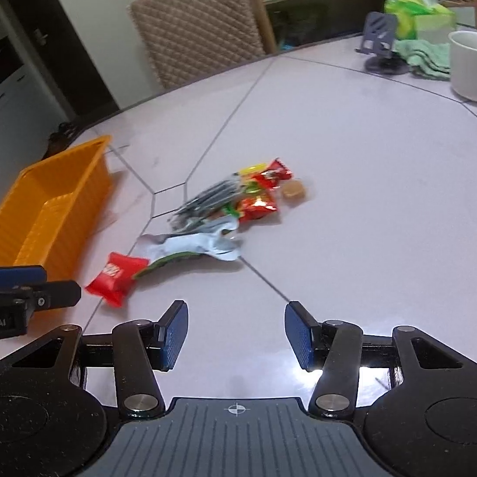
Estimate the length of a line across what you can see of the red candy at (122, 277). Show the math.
Real size ≈ 3.5 cm
Edge pixels: (104, 266), (133, 285)
Apparent size = sqrt((133 - 104)^2 + (285 - 266)^2) = 35 px
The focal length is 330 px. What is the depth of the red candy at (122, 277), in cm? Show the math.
Depth = focal length * real size / apparent size = 330 * 3.5 / 35 = 33.0 cm
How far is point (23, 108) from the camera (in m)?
2.27
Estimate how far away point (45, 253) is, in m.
0.30
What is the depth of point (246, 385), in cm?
22.7
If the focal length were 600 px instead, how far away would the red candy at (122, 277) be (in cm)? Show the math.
Depth = focal length * real size / apparent size = 600 * 3.5 / 35 = 60.0 cm
